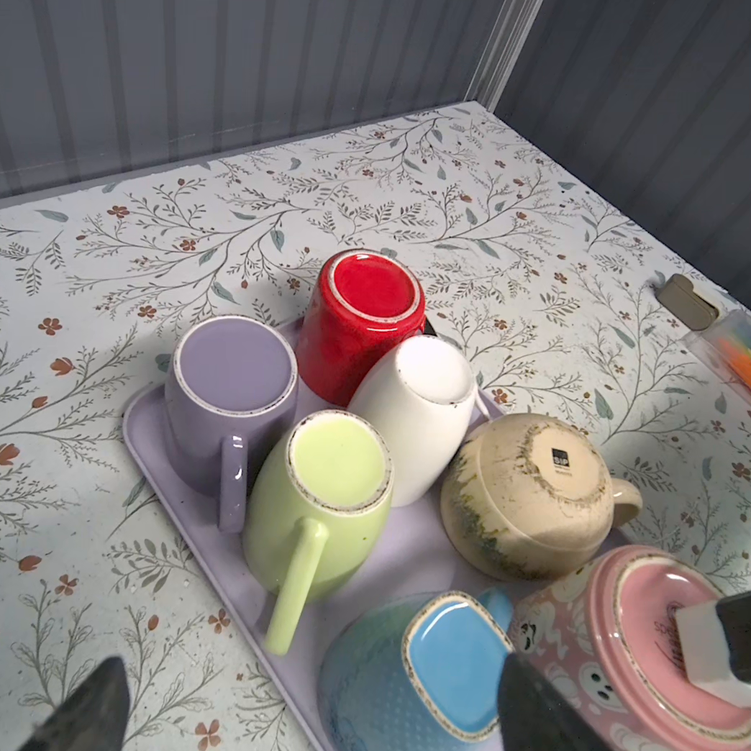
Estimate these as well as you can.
<question>To place the pink patterned mug at the horizontal centre of the image, should we move it left or right?</question>
<answer>left</answer>
<question>Reply with right or left: which side of the lilac tray at (429, 565) is the pink patterned mug on in the image?</question>
<answer>right</answer>
<question>So to get the lilac tray at (429, 565) to the pink patterned mug, are we moving it closer to the camera or farther from the camera?</question>
<answer>closer</answer>
